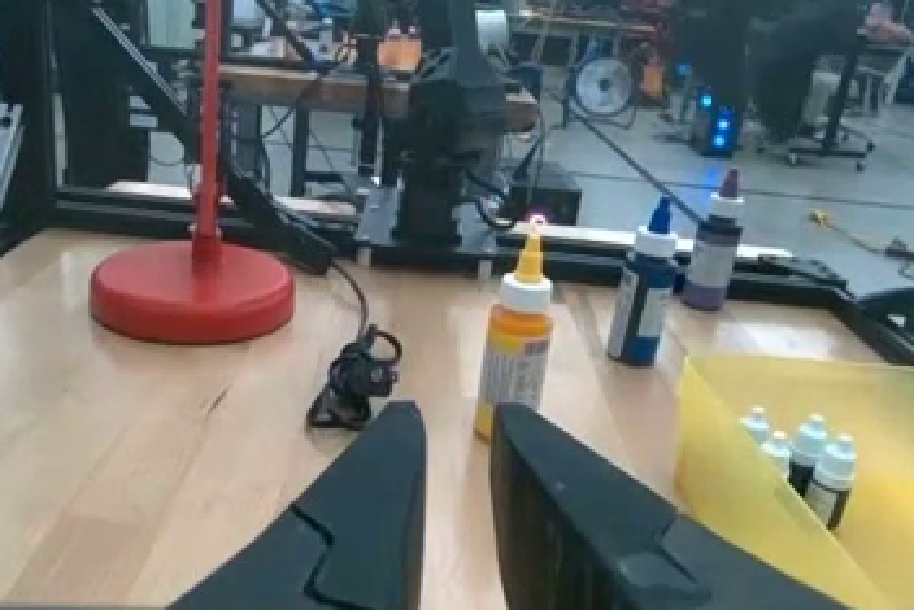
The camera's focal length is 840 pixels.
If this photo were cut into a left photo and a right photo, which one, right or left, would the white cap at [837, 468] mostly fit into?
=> right
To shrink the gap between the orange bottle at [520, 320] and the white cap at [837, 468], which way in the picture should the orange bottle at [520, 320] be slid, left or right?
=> right
